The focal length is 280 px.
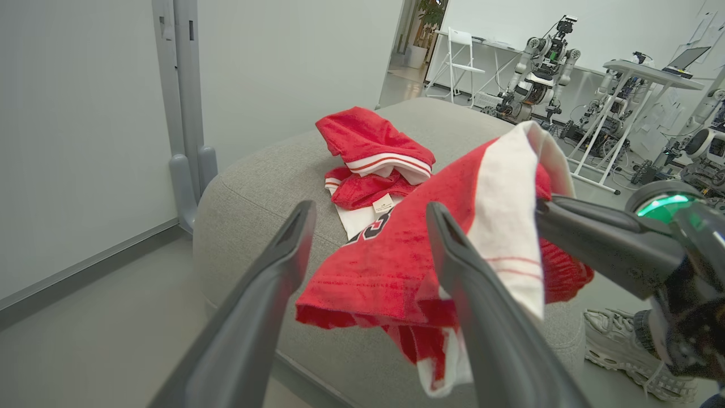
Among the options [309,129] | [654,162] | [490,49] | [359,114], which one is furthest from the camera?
[490,49]

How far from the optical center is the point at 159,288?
0.559 meters

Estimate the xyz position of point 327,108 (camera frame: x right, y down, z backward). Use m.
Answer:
(-0.136, -0.318, -1.034)

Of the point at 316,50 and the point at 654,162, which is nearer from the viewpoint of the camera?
the point at 316,50

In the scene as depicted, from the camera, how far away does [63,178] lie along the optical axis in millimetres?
419

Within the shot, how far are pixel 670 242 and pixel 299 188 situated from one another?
34.1 cm

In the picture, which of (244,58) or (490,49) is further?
(490,49)

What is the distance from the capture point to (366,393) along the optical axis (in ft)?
1.094

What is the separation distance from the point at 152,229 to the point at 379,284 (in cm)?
67.6

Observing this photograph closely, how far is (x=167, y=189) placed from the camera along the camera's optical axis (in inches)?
23.34

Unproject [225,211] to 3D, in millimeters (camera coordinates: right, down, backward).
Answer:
(-186, 24, -368)

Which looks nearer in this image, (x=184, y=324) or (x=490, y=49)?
(x=184, y=324)

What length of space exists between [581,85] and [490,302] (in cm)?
378.9

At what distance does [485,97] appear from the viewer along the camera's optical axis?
11.254 feet

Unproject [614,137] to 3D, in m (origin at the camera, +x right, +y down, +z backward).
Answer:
(2.109, -0.471, -2.272)

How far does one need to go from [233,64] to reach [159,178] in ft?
0.976

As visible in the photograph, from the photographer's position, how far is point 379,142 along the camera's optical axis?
1.220 feet

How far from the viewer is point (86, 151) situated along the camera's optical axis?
436mm

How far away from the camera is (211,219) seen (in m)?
0.379

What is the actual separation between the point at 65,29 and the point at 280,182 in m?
0.372

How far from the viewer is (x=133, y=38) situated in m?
0.435

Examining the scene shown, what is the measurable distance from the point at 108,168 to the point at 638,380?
122.8cm

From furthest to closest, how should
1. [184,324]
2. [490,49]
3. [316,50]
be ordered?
[490,49], [316,50], [184,324]
